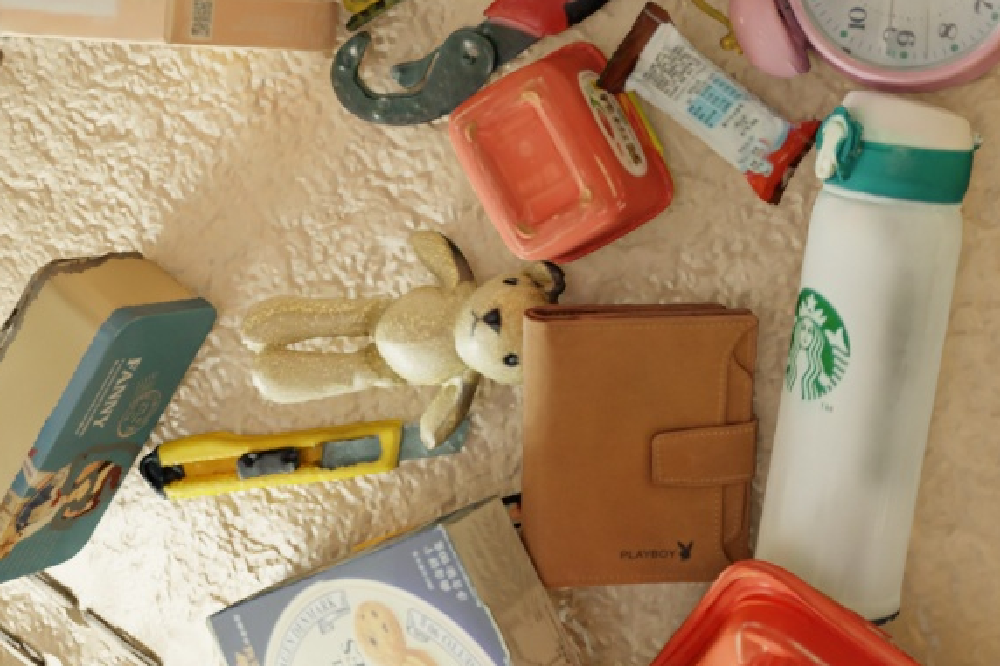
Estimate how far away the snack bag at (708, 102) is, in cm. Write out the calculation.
Opposite edges: (621, 41), (798, 164)
True size across the line of sight ≈ 9.6 cm
Size in the image = √((798 - 621)² + (164 - 41)²) = 216 px
Focal length ≈ 1600 px
Depth = focal length × true size / size in the image = 1600 × 9.6 / 216 = 71.1 cm
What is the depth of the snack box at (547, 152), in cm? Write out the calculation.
Opposite edges: (512, 71), (608, 245)
True size across the line of sight ≈ 9.0 cm
Size in the image = √((608 - 512)² + (245 - 71)²) = 199 px
Depth = focal length × true size / size in the image = 1600 × 9.0 / 199 = 72.4 cm
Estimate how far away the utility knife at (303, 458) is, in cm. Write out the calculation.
Opposite edges: (139, 471), (465, 439)
True size across the line of sight ≈ 16.5 cm
Size in the image = √((465 - 139)² + (471 - 439)²) = 328 px
Depth = focal length × true size / size in the image = 1600 × 16.5 / 328 = 80.5 cm
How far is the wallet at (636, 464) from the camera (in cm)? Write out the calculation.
Opposite edges: (636, 305), (636, 585)
True size across the line of sight ≈ 12.7 cm
Size in the image = 585 - 305 = 280 px
Depth = focal length × true size / size in the image = 1600 × 12.7 / 280 = 72.6 cm
